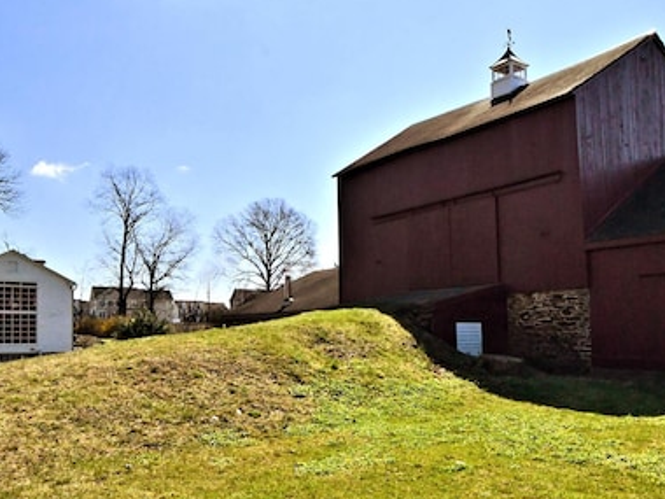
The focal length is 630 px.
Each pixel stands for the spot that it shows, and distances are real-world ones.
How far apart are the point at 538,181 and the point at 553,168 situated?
0.66 m

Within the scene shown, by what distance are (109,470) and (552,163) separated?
47.2ft

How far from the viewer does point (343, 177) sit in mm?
27040

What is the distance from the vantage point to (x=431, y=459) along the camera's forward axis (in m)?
7.80

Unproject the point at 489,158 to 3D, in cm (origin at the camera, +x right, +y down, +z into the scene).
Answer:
(511, -296, 2008)

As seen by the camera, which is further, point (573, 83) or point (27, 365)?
point (573, 83)

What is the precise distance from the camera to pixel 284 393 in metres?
11.6

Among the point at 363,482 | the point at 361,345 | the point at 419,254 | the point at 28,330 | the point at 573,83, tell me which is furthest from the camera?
the point at 28,330

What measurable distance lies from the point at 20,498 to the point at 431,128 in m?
20.7

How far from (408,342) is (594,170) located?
7446 millimetres

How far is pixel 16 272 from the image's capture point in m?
31.5

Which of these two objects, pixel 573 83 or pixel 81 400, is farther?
pixel 573 83

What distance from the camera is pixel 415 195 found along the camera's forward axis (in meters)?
23.0

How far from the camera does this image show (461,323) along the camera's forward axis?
18.3 m

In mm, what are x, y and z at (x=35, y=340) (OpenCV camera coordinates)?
(-13899, 4365, 31673)

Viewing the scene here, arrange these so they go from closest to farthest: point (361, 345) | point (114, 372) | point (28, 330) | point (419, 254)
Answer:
point (114, 372)
point (361, 345)
point (419, 254)
point (28, 330)

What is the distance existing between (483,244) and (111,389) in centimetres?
1283

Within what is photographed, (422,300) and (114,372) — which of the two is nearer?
(114,372)

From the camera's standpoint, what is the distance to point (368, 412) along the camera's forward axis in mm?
10964

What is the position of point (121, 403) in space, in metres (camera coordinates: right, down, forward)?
(-3.29, 2.45, 10.36)

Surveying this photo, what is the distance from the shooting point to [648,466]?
273 inches

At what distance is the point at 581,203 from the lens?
1699 cm

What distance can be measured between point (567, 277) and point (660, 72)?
7.84m
